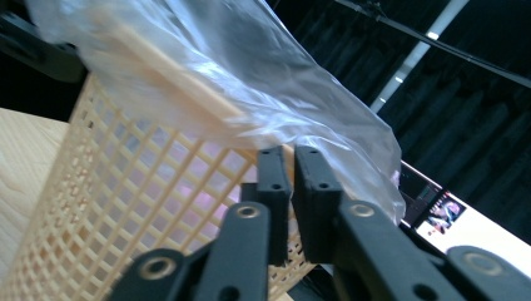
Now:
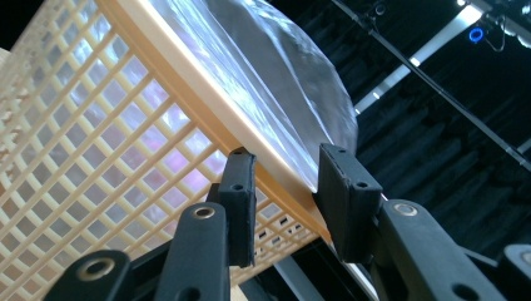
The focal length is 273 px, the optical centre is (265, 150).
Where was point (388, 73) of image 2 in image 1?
[407, 54]
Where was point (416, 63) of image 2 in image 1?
[434, 36]
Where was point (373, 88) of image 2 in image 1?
[394, 72]
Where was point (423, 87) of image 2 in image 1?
[449, 58]
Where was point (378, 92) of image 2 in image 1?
[401, 75]
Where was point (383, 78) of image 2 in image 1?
[402, 60]
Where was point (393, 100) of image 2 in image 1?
[419, 80]
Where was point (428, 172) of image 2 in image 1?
[477, 146]
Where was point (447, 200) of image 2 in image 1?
[508, 171]
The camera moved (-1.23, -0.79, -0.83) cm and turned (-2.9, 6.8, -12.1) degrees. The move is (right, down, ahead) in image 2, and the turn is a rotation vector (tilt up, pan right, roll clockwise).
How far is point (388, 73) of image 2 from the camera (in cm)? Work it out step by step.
In image 1: (407, 54)
Lens distortion: small
With the camera's turn undone = (407, 54) rotated by (2.9, -6.8, 12.1) degrees = (387, 72)
Parallax in x = 387 - 388 = -1 px, too small to triangulate
Depth by eye ≈ 226.2 cm
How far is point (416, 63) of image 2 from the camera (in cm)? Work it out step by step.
In image 1: (434, 36)
Lens distortion: small
With the camera's turn undone = (434, 36) rotated by (2.9, -6.8, 12.1) degrees = (415, 61)
Parallax in y = 61 - 63 = -2 px, too small to triangulate
Depth by eye ≈ 216.7 cm
